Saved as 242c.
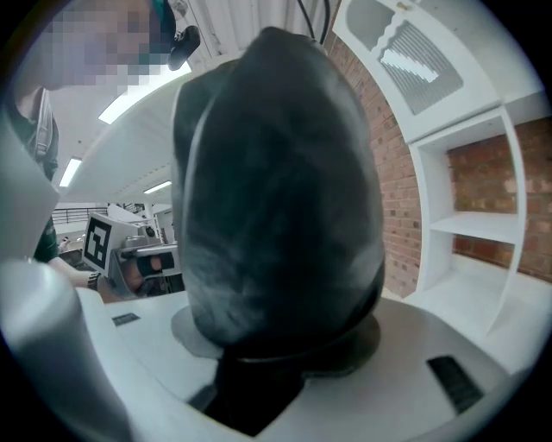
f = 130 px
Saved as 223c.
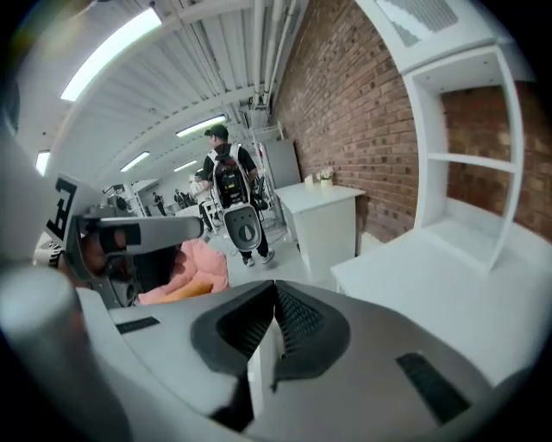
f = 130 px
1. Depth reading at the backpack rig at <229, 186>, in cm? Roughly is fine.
Approx. 114 cm
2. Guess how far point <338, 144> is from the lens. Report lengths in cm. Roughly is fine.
Approx. 107 cm
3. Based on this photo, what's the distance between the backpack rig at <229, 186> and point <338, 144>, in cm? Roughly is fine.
Approx. 110 cm
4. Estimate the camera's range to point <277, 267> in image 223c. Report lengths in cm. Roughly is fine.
Approx. 147 cm
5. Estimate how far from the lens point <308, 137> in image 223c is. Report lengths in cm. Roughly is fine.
Approx. 161 cm
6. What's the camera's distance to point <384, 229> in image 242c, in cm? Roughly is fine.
Approx. 77 cm
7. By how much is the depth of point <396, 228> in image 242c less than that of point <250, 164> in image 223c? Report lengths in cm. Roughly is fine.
52 cm
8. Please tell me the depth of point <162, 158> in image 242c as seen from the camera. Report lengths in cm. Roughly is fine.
Approx. 237 cm
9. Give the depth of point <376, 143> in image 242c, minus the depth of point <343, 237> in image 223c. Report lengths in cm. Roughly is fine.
-36 cm
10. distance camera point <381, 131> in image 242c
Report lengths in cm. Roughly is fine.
Approx. 58 cm
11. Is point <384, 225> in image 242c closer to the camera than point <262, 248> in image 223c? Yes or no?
Yes
